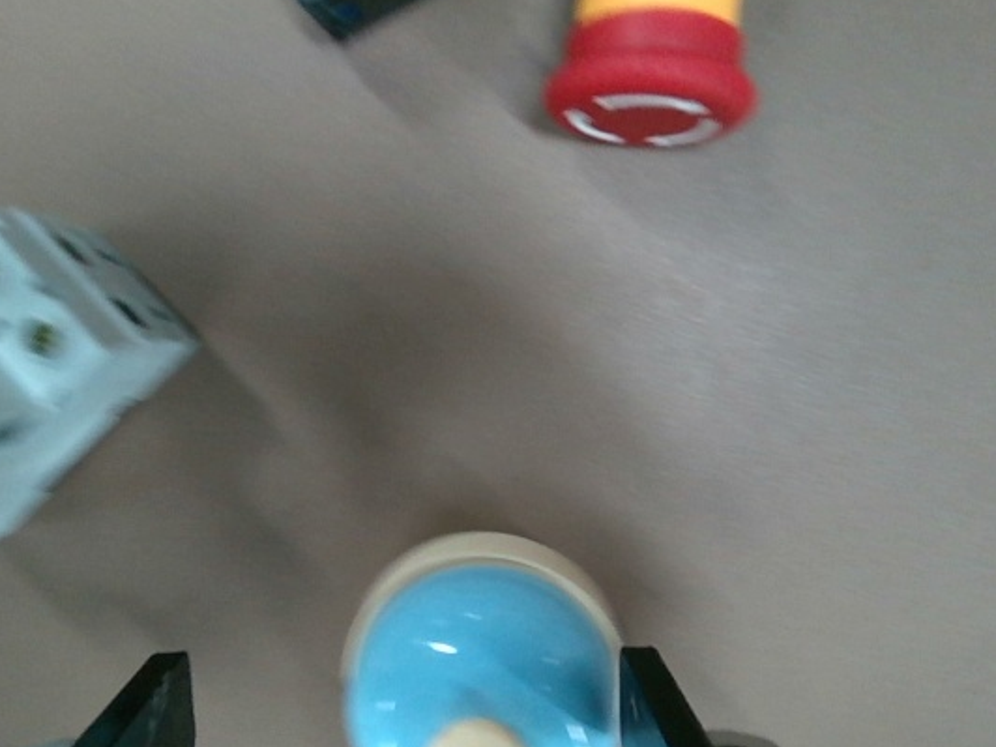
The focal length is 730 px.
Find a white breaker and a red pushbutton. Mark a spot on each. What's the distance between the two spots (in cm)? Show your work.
White breaker: pixel (6, 347), depth ≈ 12.9 cm
Red pushbutton: pixel (656, 77), depth ≈ 12.1 cm
Offset across the image ≈ 12.3 cm
Depth offset = 12.9 - 12.1 = 0.8 cm
Distance = sqrt(offset across the image^2 + depth offset^2) = sqrt(12.3^2 + 0.8^2) = 12.3 cm
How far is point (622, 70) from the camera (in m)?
0.122
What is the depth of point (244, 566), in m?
0.177
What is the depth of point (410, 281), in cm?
16.2
